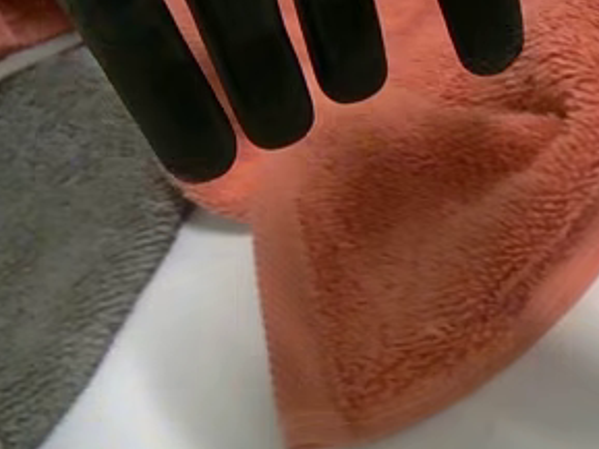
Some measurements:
**How far away does the surface at (7, 125) sit from the point where this was shot?**
31.6 centimetres

**How far is the surface at (50, 280) from where the picture was taken?**
28.7 centimetres

**closer one? the surface at (127, 197) / the surface at (340, 369)**
the surface at (340, 369)

**Is it more than 20 centimetres from the camera to the surface at (115, 218)? Answer yes or no.**
yes

**What is the distance between the camera and the surface at (241, 241)?**
27.3 centimetres

**Camera-to-surface at (106, 404) range?**
25.1 centimetres

**Length of the straight line joining the surface at (50, 280) and the surface at (241, 241)?**
6.6 centimetres

